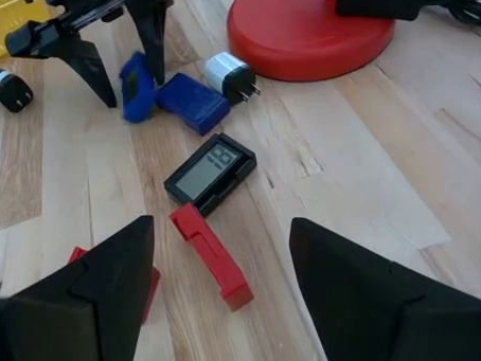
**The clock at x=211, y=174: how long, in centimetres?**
Approx. 6.2 cm

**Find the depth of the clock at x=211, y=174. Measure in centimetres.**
Approx. 25.0 cm

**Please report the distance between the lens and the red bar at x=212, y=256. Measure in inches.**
Approx. 7.6 in

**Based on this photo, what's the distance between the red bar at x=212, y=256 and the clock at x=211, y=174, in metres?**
Approx. 0.073 m

